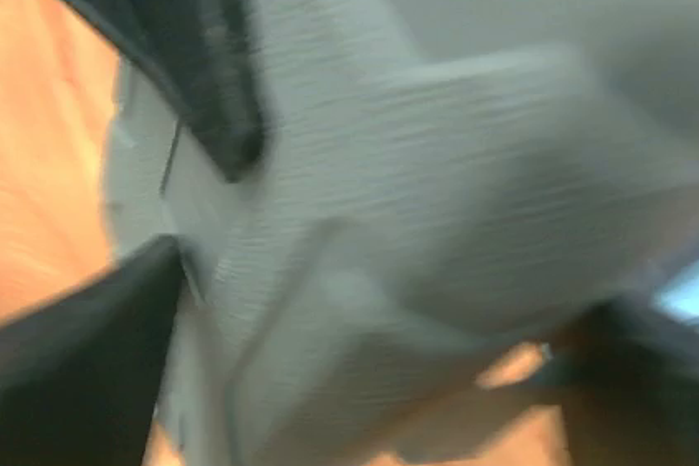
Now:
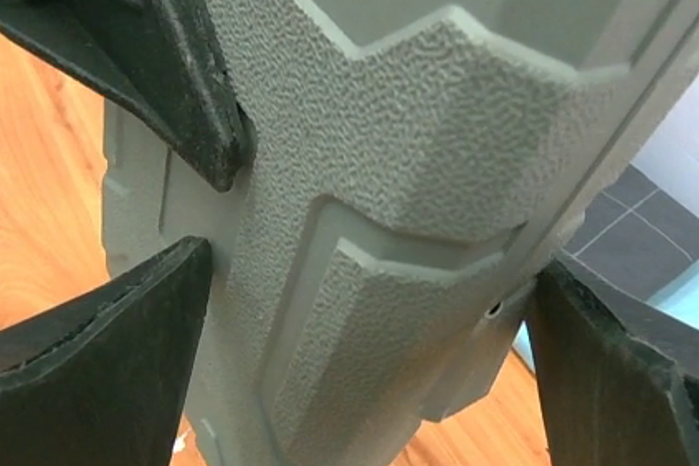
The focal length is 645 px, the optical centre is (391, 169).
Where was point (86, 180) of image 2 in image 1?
[87, 140]
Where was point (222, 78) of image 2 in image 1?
moved
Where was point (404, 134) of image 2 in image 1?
moved
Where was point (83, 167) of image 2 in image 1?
[86, 126]
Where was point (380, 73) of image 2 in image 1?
moved
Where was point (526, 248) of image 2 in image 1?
moved
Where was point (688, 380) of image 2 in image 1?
on the gripper
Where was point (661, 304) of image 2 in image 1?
out of view
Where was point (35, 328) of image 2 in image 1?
on the gripper
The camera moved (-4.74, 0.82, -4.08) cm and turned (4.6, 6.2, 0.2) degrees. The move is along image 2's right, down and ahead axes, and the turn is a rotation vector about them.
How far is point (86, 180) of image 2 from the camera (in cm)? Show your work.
In image 1: (87, 140)
Lens distortion: small
Corrected for the turn = (87, 140) rotated by (-4.6, -6.2, -0.2) degrees = (-3, 193)
Disparity in x = -3 - 86 = -89 px
Pixels from centre = -3 - 391 = -394 px
Depth = (focal length * move right - pixels from centre * move ahead) / disparity = (645 * (-4.74) - (-394) * (-4.08)) / (-89) = (-3057.3 - 1607.52) / (-89) = -4664.82 / (-89) = 52.4 cm
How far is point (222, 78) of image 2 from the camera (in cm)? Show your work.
In image 1: it moved, so can't triangulate
Depth by eye: about 11.7 cm
